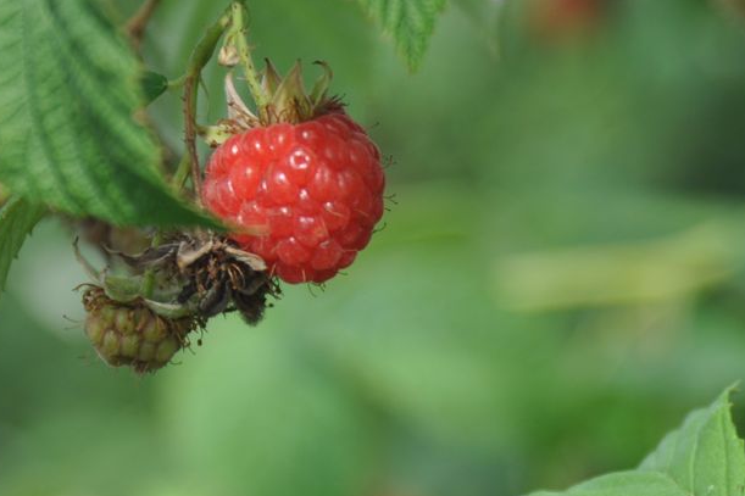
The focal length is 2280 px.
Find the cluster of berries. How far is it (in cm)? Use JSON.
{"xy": [267, 213], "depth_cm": 26.6}
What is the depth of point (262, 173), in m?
0.267
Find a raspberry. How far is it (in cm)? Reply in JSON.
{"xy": [299, 193], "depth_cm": 26.7}
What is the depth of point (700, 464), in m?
0.274
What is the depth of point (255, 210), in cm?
26.6
